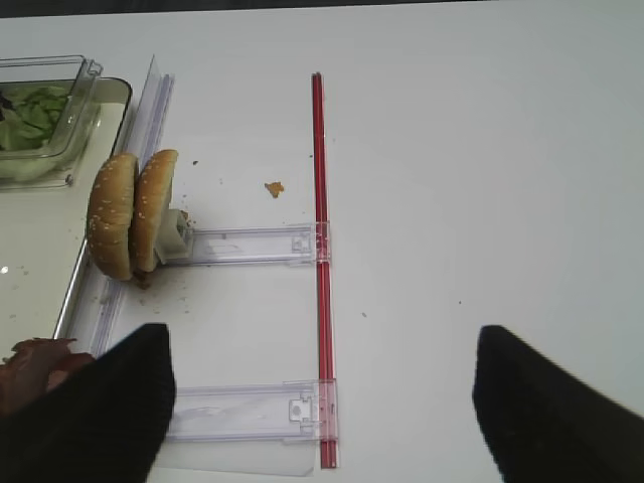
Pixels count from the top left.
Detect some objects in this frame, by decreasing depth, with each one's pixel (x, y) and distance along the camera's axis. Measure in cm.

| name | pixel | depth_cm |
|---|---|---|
| clear plastic container | [48, 111] | 47.2 |
| green lettuce | [29, 116] | 47.1 |
| brown crumb | [275, 188] | 45.0 |
| brown crumb | [140, 278] | 38.9 |
| red strip | [326, 370] | 34.7 |
| reddish-brown meat | [37, 365] | 27.5 |

